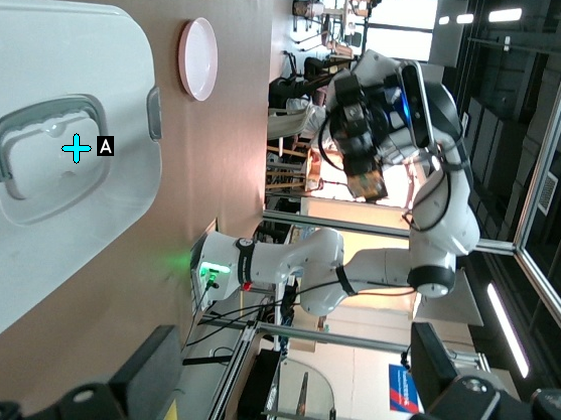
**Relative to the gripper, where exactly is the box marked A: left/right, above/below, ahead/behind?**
To land the fingertips on the box marked A, translate the gripper 20.8 cm to the left, 7.6 cm up and 18.7 cm forward.

